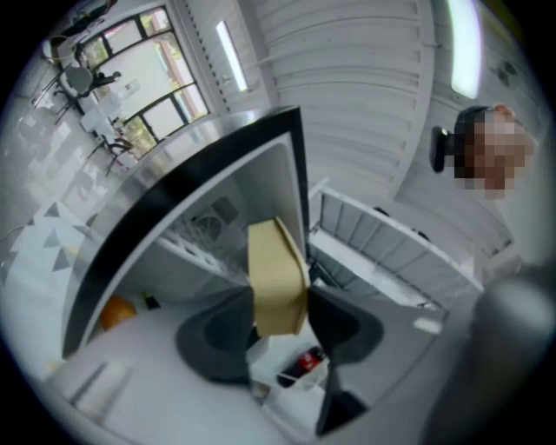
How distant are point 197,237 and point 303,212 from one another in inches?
7.63

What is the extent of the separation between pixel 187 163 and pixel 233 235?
359 mm

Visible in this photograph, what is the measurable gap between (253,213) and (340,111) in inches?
69.18

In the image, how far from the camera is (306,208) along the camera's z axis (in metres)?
0.23

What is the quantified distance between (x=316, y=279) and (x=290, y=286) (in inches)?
13.18

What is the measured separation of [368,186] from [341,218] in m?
1.00

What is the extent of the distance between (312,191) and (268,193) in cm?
85.2

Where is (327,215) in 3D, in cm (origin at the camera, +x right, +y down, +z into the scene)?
(46.6, -5.9, 122.8)

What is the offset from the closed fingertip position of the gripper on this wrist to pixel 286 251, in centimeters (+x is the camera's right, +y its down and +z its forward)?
(-0.3, -2.8, 0.2)

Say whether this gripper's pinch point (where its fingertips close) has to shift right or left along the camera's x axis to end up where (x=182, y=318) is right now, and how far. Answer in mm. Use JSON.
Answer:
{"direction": "left", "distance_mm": 50}

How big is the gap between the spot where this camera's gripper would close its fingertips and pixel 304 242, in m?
0.21

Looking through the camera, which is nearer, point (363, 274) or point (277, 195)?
point (277, 195)

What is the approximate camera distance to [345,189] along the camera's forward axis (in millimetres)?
1741

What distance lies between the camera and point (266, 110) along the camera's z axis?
0.382 feet

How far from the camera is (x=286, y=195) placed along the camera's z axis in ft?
0.66

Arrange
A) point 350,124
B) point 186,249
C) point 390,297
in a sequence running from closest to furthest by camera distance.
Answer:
point 186,249 → point 390,297 → point 350,124

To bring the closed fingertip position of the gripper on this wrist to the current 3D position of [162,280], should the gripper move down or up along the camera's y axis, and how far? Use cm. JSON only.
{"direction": "down", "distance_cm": 10.9}

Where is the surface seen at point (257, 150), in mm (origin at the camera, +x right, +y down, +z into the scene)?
(-20, -64, 109)

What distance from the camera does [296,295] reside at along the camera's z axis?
9.7cm

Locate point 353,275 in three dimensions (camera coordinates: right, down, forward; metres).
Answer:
(0.412, 0.300, 0.652)

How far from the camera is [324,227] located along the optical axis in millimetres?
1417

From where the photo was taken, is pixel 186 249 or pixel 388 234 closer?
pixel 186 249

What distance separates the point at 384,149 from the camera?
1.19 metres

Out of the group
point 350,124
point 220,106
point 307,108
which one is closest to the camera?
point 350,124

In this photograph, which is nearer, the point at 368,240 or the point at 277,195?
the point at 277,195

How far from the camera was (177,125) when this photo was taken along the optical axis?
2.13 meters

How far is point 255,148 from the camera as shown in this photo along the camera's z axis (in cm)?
10.6
